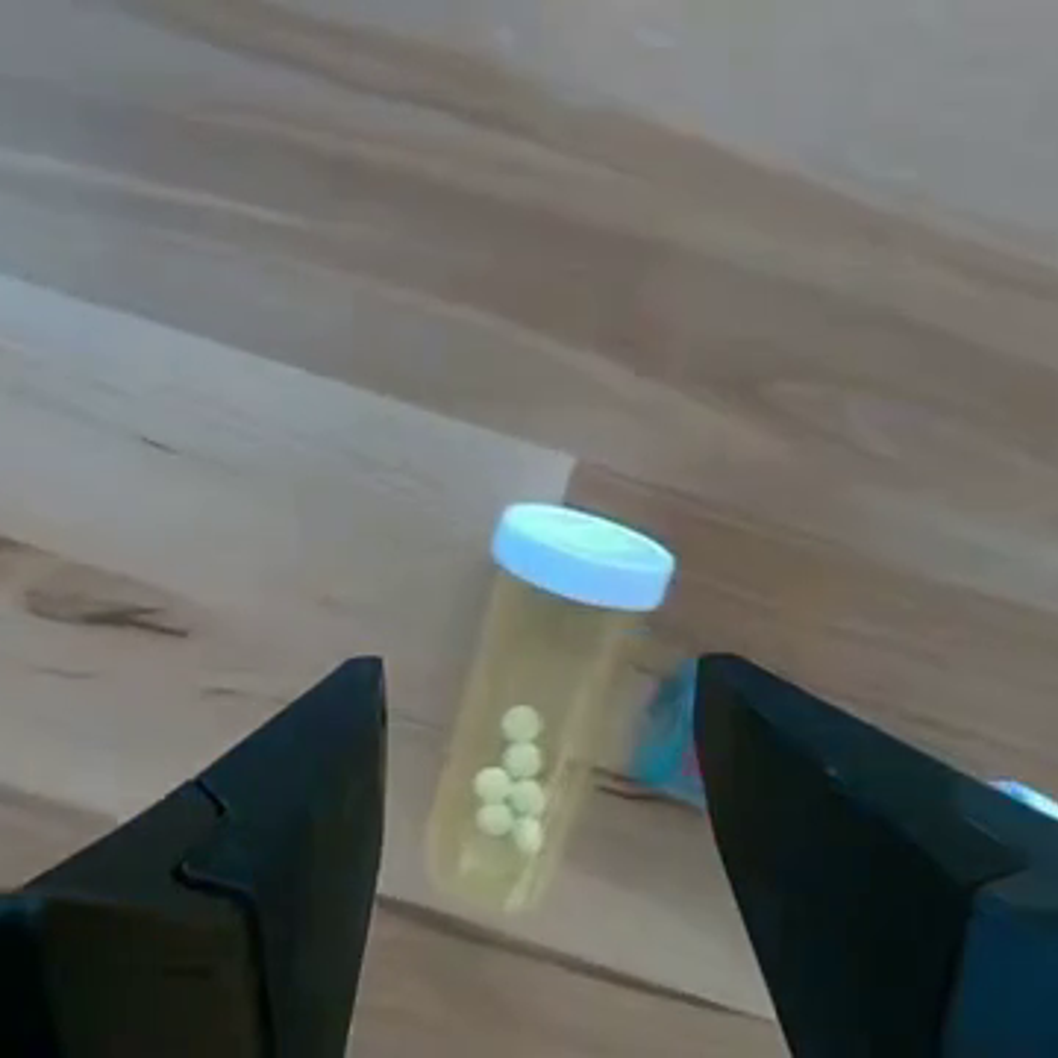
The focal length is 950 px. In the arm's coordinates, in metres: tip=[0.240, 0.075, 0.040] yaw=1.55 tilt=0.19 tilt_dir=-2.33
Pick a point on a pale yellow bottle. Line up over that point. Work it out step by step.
Pale yellow bottle: at (586, 571)
Spot straight below the gripper: (571, 588)
Error right in the picture: about 0.002 m
Error up in the picture: about 0.002 m
Picture right, in the arm's axes = (cos(yaw), sin(yaw)) = (cos(1.55), sin(1.55)) = (0.021, 1.000)
Picture up, in the arm's axes = (-sin(yaw), cos(yaw)) = (-1.000, 0.021)
Move = error right * picture right + error up * picture up = 0.002 * (0.021, 1.000) + 0.002 * (-1.000, 0.021) = (-0.002, 0.002) m
New position = tip + move = (0.240, 0.075) + (-0.002, 0.002) = (0.238, 0.077) m
Length of the move = sqrt((-0.002)^2 + 0.002^2) = 0.003 m
Already lined up (within 0.02 m)? 0.003 < 0.02, so yes
